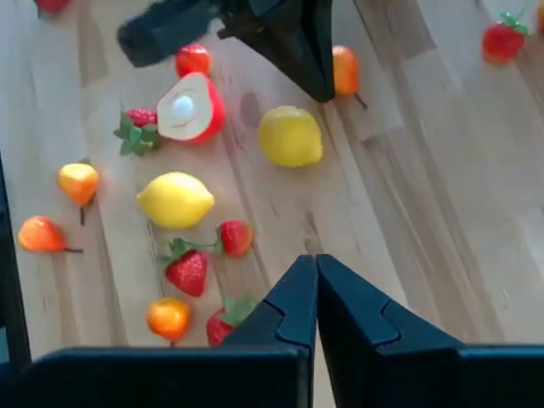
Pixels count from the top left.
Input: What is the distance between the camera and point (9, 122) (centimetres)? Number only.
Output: 37
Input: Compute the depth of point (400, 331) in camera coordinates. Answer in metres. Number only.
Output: 0.06
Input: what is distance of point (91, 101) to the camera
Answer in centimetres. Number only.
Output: 35
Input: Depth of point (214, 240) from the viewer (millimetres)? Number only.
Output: 296
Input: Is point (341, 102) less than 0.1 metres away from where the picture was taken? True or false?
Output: False
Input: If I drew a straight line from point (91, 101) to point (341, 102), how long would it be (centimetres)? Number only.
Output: 23
